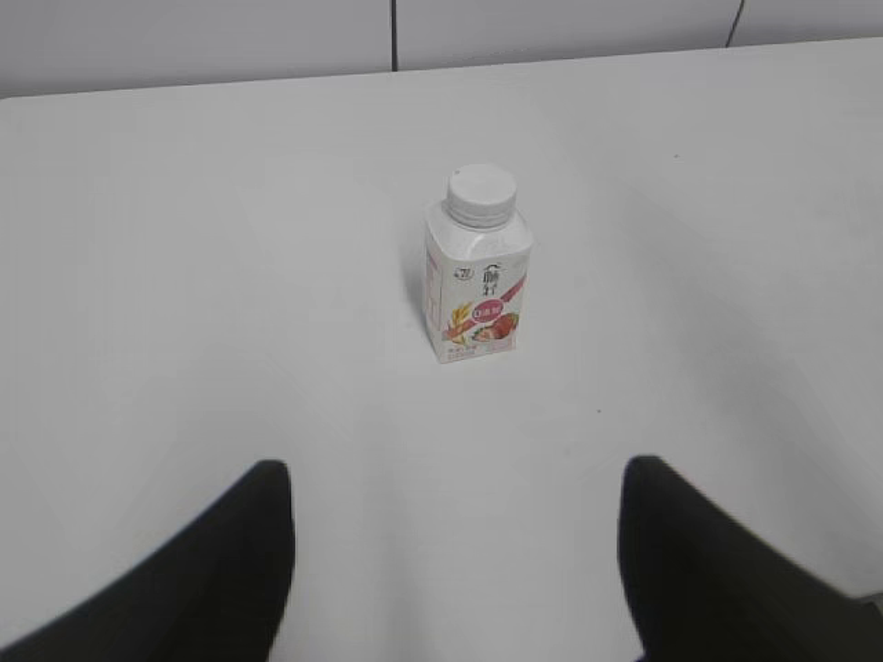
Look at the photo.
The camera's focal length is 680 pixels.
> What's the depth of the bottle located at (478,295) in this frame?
It's 14.4 inches away.
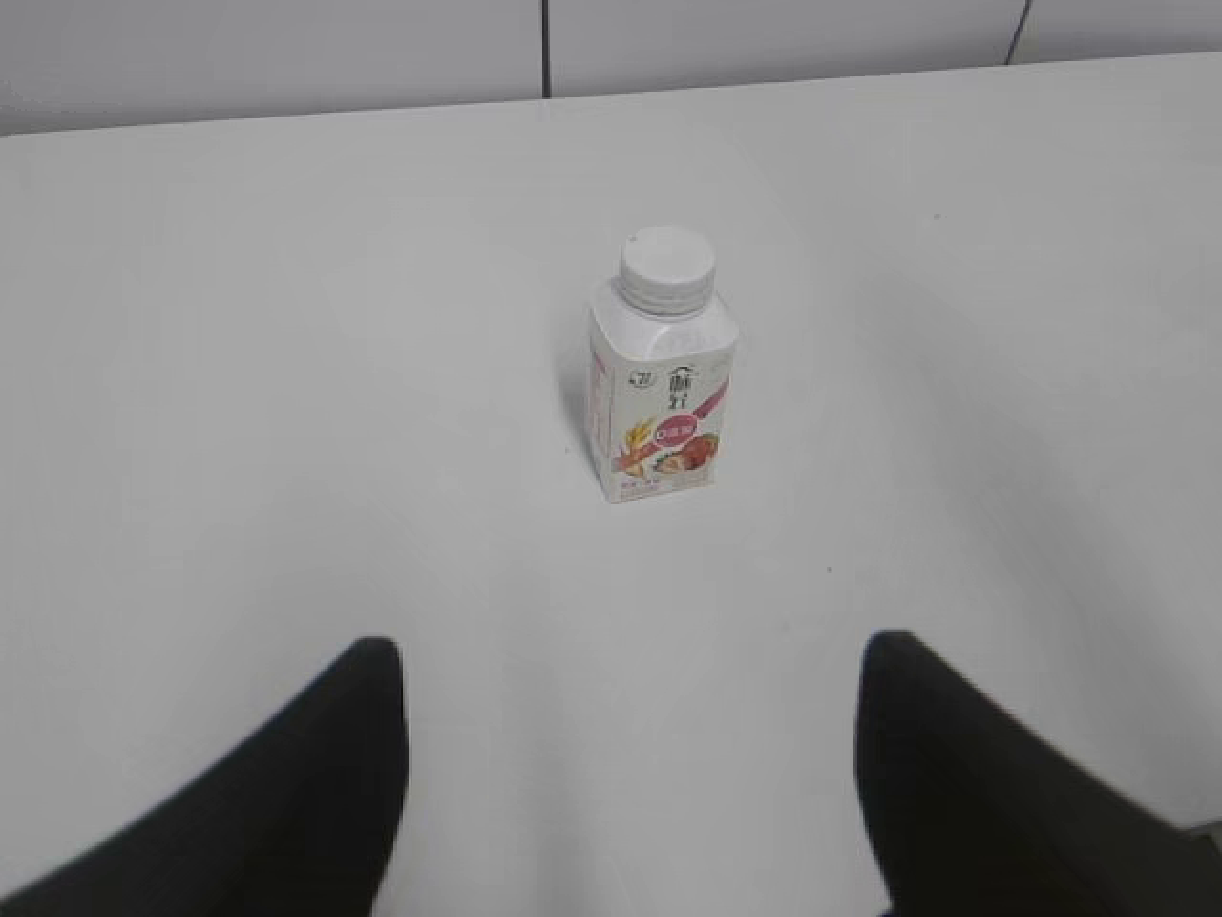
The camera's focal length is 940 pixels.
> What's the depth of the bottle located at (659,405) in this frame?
It's 14.3 inches away.
